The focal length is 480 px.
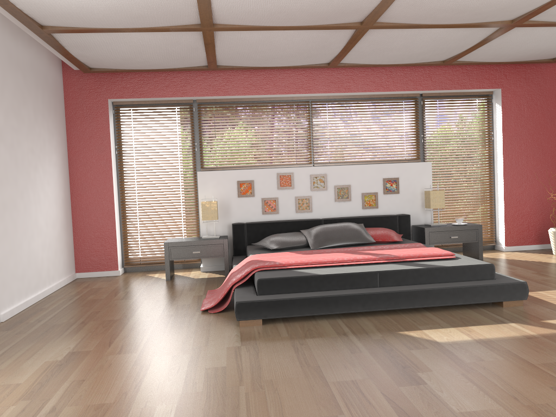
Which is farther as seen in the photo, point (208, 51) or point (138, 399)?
point (208, 51)

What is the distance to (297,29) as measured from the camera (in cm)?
425

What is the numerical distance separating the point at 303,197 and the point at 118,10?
3065 mm

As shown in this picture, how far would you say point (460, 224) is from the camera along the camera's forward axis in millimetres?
5680

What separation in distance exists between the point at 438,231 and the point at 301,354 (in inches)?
132

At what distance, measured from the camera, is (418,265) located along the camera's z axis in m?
3.78

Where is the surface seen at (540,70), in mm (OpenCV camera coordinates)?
(3392, -1778, 6221)

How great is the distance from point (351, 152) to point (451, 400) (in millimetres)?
4364

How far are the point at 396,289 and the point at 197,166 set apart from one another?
3.31 m

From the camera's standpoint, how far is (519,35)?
476 cm

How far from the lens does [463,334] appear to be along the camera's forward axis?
303 centimetres

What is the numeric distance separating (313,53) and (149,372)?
3580 mm

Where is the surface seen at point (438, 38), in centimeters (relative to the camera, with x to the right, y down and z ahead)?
(156, -165, 467)

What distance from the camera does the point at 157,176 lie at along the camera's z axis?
6.02m

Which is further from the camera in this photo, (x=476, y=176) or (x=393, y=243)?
(x=476, y=176)

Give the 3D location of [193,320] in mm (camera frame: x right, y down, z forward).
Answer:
(-638, 847, 3636)

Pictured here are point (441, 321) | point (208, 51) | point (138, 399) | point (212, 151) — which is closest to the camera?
point (138, 399)

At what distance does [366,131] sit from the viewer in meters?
6.19

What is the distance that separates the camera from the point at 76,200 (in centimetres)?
570

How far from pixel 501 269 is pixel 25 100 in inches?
199

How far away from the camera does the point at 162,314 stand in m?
3.87

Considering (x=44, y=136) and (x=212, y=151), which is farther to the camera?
(x=212, y=151)

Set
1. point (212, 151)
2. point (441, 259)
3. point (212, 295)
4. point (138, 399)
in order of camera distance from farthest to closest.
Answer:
point (212, 151)
point (212, 295)
point (441, 259)
point (138, 399)
